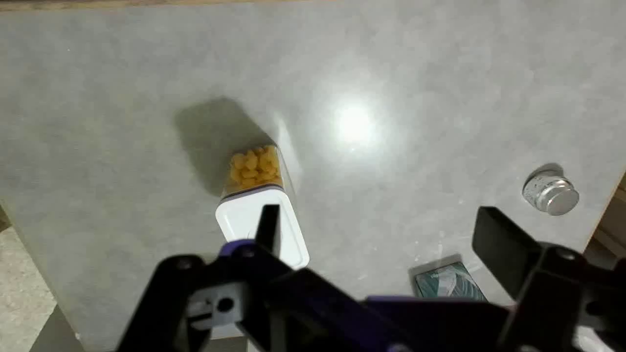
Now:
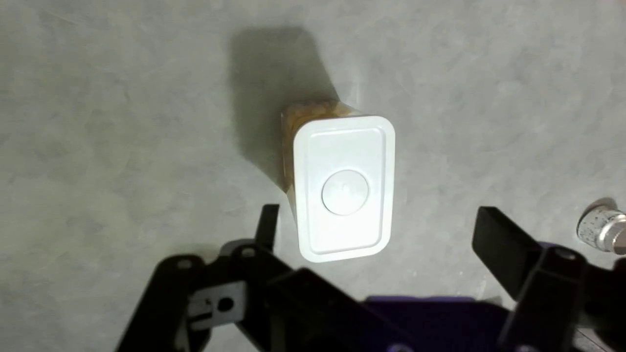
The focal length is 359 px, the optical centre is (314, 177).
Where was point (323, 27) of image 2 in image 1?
[242, 92]
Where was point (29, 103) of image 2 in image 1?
[54, 190]
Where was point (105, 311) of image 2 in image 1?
hidden
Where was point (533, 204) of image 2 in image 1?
[472, 181]
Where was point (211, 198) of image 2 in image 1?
[197, 224]
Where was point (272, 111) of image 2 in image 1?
[222, 159]
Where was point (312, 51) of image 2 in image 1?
[239, 111]
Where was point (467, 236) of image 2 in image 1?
[415, 216]
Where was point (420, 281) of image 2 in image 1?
[382, 253]
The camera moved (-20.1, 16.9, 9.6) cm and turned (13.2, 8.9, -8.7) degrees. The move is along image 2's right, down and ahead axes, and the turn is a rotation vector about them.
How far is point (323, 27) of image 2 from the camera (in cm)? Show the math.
Same point in image 1: (242, 92)
Lens distortion: small
Corrected for the turn = (242, 92) rotated by (-13.2, -8.9, 8.7) degrees = (193, 160)
Shift in y = 160 - 27 = 133 px
Pixels from centre = 160 - 177 = -17 px
Depth = (focal length × move down - pixels from centre × move ahead) / shift = (359 × 16.9 - (-17) × 9.6) / 133 = (6067.1 - (-163.2)) / 133 = 6230.3 / 133 = 46.8 cm
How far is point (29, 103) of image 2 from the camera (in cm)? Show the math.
Same point in image 1: (54, 190)
Lens distortion: small
Corrected for the turn = (54, 190) rotated by (-13.2, -8.9, 8.7) degrees = (-56, 231)
Shift in y = 231 - 103 = 128 px
Pixels from centre = 231 - 177 = 54 px
Depth = (focal length × move down - pixels from centre × move ahead) / shift = (359 × 16.9 - 54 × 9.6) / 128 = (6067.1 - 518.4) / 128 = 5548.7 / 128 = 43.3 cm
